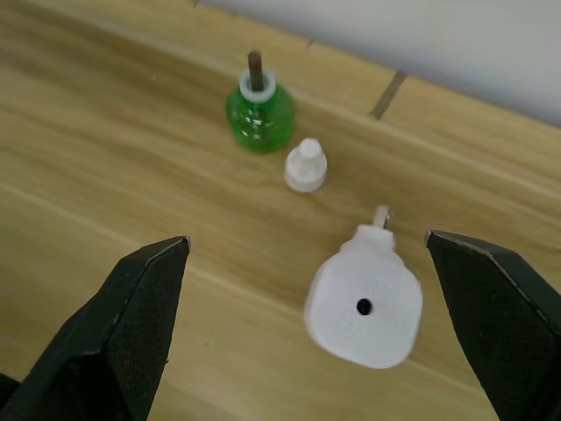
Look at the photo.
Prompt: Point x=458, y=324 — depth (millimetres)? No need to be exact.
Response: Around 85 millimetres.

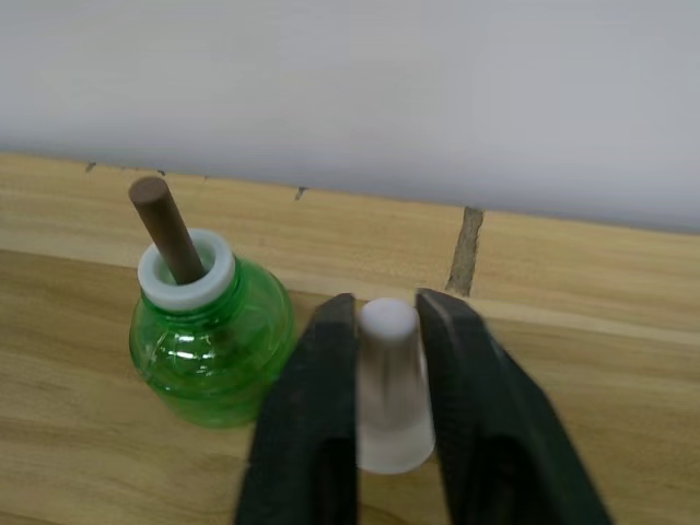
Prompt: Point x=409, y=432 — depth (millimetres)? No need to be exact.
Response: Around 101 millimetres.

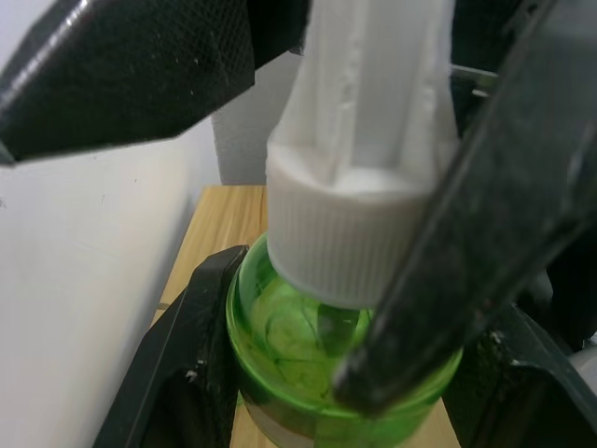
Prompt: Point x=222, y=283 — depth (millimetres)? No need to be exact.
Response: Around 71 millimetres.

